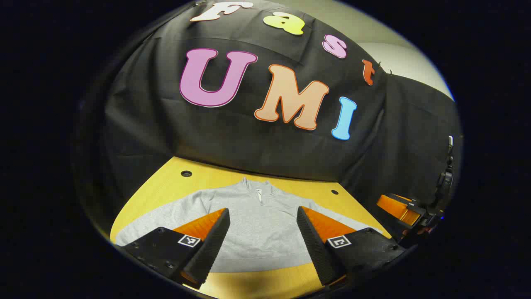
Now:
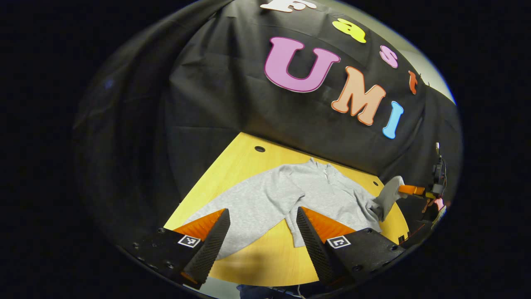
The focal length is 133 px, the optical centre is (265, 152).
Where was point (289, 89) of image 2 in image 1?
[203, 105]
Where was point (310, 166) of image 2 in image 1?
[236, 188]
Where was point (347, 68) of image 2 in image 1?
[271, 67]
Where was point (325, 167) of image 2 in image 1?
[261, 186]
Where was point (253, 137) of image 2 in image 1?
[184, 160]
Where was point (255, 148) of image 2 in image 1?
[182, 173]
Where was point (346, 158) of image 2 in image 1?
[291, 170]
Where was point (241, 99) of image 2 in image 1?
[164, 123]
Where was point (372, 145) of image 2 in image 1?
[322, 151]
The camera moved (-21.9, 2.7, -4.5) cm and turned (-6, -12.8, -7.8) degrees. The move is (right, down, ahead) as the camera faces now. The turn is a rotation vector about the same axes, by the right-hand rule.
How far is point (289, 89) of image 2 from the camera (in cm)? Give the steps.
Same point in image 1: (203, 105)
Lens distortion: too large to triangulate
Estimated depth ≈ 54.6 cm
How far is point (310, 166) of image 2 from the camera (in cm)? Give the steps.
Same point in image 1: (236, 188)
Lens distortion: too large to triangulate
Estimated depth ≈ 57.6 cm
